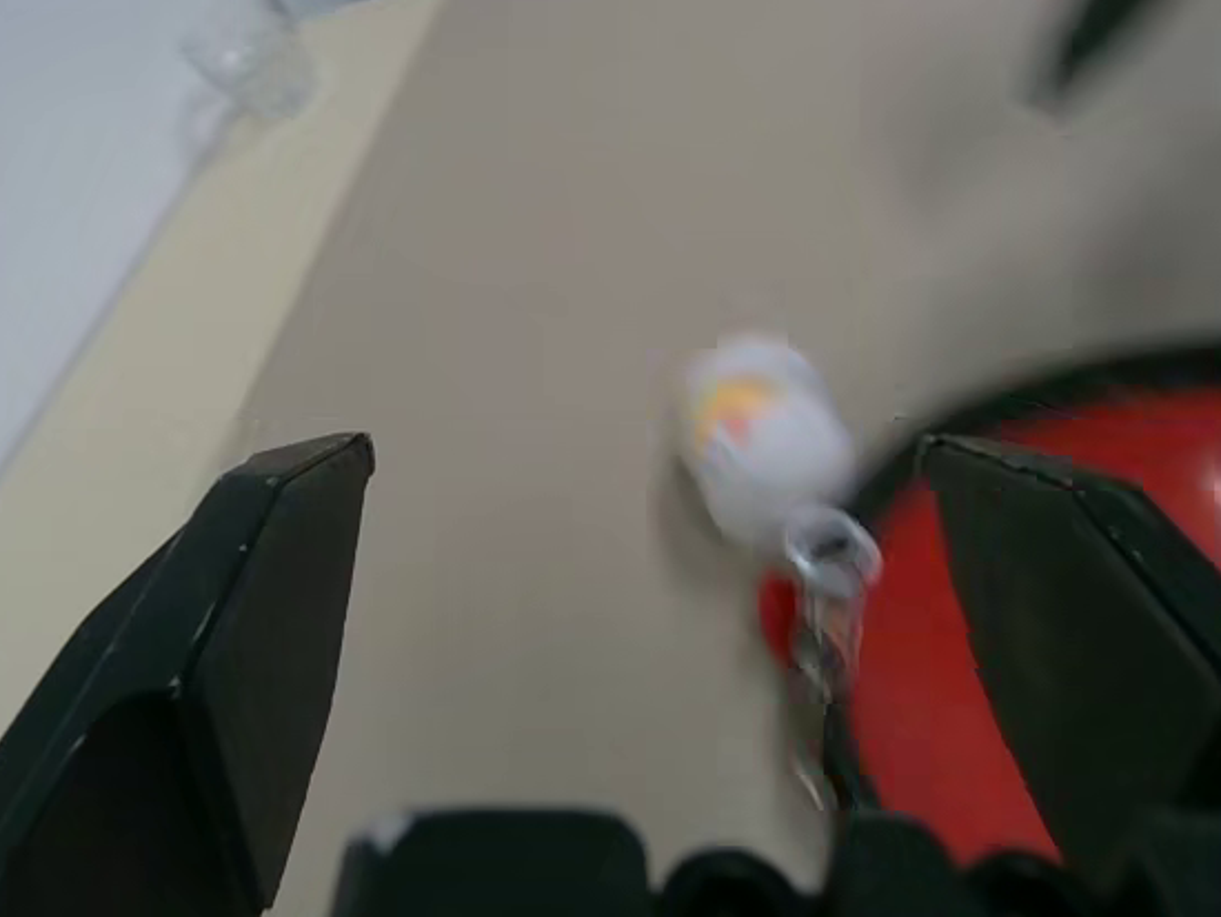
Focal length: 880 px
Question: For a two-finger grasp, how wide is the charm?
1: 7.7 centimetres
2: 4.6 centimetres
Answer: 2

Question: please estimate depth for the charm
1: 39.1 centimetres
2: 23.9 centimetres
Answer: 2

